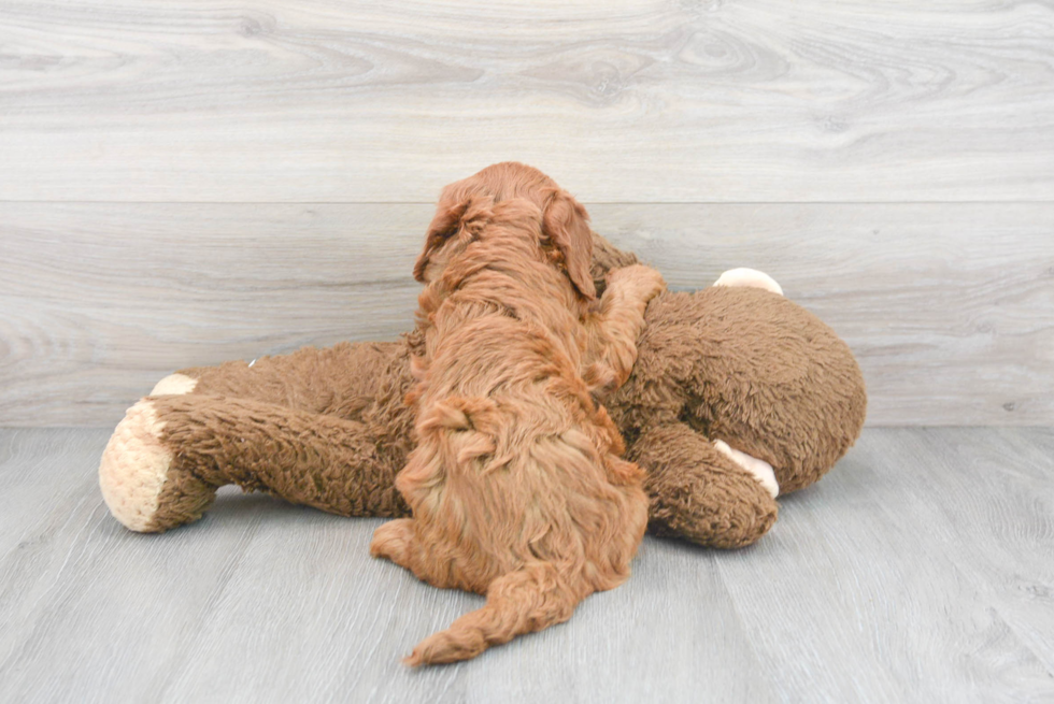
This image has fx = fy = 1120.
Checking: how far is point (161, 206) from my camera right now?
The depth is 106.1 centimetres.
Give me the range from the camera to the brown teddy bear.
I'd say 95.5 centimetres.
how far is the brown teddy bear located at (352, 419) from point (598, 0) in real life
roughly 43.6 centimetres
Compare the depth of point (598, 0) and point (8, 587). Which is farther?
Probably point (598, 0).
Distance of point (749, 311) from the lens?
I'd say 95.5 centimetres.
